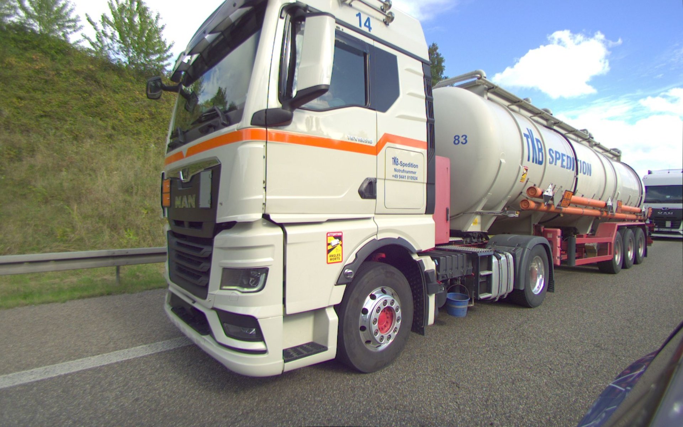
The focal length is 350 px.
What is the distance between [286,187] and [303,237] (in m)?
0.39

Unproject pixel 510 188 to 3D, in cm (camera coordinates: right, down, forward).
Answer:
(278, -32, 566)

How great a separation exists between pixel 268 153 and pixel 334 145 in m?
0.62

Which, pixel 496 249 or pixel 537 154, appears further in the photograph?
pixel 537 154

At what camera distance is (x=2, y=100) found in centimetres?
1316

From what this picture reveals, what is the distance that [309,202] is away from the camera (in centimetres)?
278

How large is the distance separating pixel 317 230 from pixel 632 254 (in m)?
10.8

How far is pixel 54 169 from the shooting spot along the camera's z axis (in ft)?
38.7

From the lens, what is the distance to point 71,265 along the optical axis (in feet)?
20.4

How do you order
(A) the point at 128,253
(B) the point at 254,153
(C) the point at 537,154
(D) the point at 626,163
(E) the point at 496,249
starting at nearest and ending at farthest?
(B) the point at 254,153, (E) the point at 496,249, (C) the point at 537,154, (A) the point at 128,253, (D) the point at 626,163

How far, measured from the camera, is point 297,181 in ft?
8.92

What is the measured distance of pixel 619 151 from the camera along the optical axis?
11.0m

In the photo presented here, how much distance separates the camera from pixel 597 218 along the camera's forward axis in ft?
32.1

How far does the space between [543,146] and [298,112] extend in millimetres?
5144

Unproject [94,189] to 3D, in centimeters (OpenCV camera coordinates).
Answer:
(-795, -64, 1157)

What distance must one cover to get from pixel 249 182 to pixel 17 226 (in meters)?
9.89

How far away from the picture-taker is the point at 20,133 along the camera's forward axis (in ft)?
42.2

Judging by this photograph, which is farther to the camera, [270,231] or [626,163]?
[626,163]

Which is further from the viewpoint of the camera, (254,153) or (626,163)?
(626,163)

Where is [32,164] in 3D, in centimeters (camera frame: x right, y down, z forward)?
(-985, -138, 1142)

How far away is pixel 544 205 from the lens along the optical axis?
5967 millimetres

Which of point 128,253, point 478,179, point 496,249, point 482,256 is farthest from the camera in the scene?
point 128,253

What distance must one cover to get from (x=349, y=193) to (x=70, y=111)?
16489 millimetres
